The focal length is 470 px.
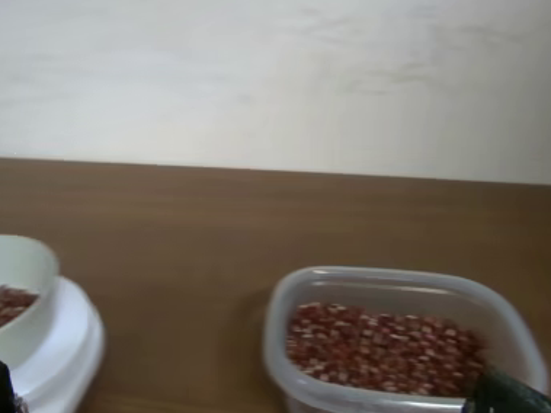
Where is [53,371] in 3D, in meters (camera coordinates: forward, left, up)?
(0.301, 0.148, -0.110)

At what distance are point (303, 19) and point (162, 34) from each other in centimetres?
17.4

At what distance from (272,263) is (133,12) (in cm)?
35.4

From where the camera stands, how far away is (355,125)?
62.4cm

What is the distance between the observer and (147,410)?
32.2 cm

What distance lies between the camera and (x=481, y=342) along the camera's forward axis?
13.07 inches

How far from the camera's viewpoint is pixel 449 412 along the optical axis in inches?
9.93

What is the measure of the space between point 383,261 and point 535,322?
0.465 ft

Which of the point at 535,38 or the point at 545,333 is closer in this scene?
the point at 545,333

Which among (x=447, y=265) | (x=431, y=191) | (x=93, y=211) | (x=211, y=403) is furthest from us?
(x=431, y=191)

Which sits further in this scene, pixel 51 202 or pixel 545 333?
pixel 51 202

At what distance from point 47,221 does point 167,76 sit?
23.6 cm

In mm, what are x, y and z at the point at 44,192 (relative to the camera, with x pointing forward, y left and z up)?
(584, 296, 18)

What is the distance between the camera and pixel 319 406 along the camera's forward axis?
257 millimetres

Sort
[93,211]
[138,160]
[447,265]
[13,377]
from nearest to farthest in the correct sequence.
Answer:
[13,377]
[447,265]
[93,211]
[138,160]

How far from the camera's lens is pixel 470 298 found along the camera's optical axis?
33.7cm

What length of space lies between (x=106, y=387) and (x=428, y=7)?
20.27 inches

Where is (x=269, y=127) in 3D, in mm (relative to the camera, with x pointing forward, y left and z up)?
(631, 9, 105)

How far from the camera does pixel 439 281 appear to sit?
1.124ft

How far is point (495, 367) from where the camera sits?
1.034ft

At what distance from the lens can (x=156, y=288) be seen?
0.434m

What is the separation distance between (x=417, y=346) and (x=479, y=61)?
0.393m

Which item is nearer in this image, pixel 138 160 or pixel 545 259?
pixel 545 259
